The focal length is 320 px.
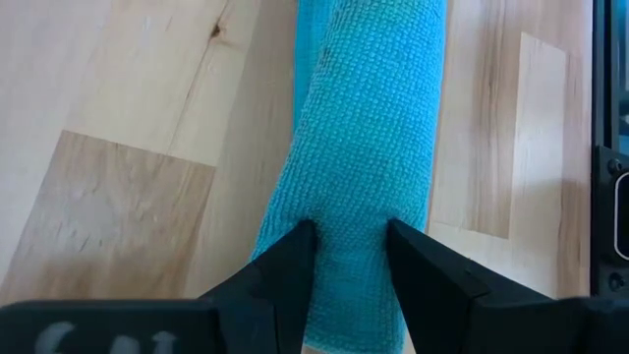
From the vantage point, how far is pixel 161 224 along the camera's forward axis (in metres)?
0.090

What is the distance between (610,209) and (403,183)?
0.389ft

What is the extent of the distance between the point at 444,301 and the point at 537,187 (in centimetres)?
9.9

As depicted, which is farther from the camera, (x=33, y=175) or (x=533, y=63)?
(x=533, y=63)

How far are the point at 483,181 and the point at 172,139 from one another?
0.376ft

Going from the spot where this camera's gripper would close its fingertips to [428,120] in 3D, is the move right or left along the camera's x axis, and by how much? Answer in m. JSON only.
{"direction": "right", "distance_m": 0.028}

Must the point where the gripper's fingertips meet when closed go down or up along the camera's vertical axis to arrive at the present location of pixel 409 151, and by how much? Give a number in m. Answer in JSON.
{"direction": "up", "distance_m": 0.028}

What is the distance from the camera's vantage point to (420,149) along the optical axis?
0.105m

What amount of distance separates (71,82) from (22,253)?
0.047 metres

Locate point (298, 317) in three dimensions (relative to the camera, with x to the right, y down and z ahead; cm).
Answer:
(-0.5, 3.4, 7.9)

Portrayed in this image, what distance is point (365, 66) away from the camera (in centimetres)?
10.1

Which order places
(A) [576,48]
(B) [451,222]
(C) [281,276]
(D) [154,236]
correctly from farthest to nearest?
(A) [576,48], (B) [451,222], (D) [154,236], (C) [281,276]

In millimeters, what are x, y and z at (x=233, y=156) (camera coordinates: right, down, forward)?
(-26, -7, 98)

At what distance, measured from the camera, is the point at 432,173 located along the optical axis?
0.394ft

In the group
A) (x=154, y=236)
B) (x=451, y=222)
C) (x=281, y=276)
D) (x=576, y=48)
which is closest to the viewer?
(x=281, y=276)

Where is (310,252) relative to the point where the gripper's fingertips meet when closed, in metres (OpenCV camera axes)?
(-0.012, 0.001, -0.018)

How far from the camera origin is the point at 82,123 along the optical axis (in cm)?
8.7

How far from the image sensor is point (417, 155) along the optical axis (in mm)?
104

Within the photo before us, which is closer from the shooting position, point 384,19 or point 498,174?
point 384,19

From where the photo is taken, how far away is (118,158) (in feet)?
0.290

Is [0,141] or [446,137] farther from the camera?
[446,137]

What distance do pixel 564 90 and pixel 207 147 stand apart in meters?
0.160

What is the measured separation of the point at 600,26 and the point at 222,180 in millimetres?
197

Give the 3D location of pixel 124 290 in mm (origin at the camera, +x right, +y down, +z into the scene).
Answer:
(-53, 30, 86)

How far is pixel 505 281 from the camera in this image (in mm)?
64

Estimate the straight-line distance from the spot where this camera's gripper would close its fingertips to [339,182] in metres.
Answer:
0.022

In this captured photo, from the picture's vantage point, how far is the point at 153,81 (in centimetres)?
9.3
